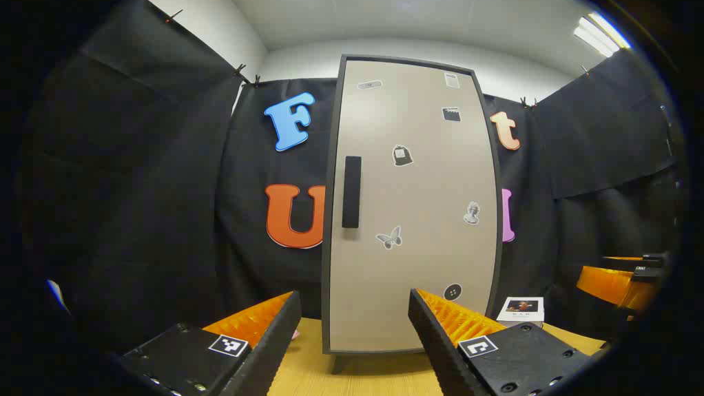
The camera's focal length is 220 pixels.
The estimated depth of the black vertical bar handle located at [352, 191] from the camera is 403 mm.
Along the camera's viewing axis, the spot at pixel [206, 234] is 788 mm out.
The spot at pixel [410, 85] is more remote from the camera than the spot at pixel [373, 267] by 62 mm.
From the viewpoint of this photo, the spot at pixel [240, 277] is 853 mm away.
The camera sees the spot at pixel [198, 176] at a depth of 762 mm.
